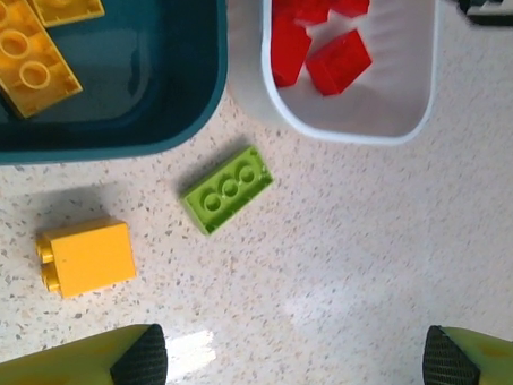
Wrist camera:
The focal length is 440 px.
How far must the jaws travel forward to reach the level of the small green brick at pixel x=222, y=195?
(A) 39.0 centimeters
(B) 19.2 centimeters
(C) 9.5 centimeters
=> B
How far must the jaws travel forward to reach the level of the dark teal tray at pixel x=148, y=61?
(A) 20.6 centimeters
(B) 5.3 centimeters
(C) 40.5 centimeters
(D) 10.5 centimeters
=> A
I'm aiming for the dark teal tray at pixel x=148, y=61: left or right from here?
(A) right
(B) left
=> B
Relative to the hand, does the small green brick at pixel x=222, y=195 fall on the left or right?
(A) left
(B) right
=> A
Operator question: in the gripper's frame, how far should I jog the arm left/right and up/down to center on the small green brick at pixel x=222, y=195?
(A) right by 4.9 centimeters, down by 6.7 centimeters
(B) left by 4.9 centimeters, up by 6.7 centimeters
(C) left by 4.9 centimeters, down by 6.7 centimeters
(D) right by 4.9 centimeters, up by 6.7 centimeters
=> C
